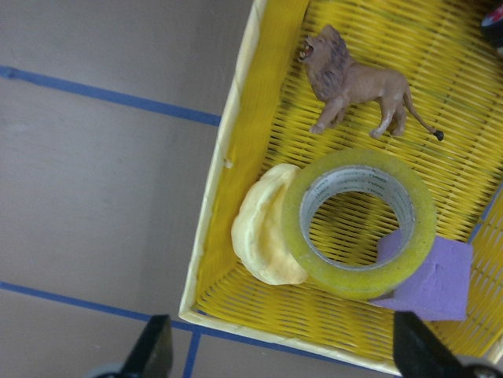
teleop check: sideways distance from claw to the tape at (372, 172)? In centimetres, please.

right: 7.7 cm

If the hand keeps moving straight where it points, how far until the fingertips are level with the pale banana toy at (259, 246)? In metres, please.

0.140 m

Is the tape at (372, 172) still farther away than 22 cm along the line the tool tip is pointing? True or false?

false

